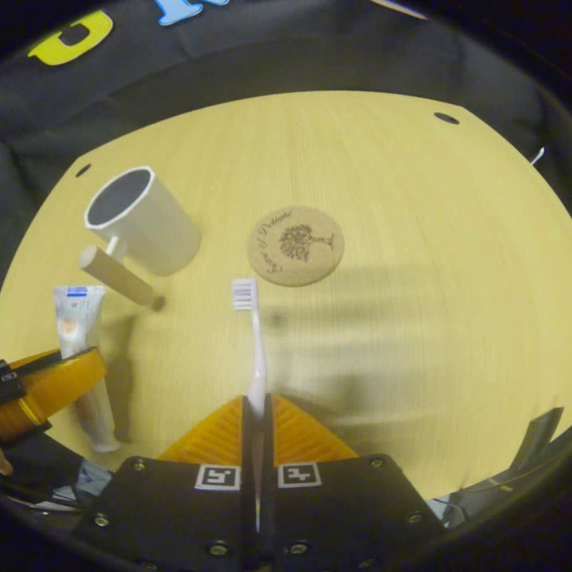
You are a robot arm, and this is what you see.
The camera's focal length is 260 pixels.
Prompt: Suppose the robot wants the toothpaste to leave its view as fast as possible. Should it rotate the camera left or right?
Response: right

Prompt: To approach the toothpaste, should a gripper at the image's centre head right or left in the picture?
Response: left

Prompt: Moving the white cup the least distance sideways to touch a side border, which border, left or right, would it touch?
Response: left

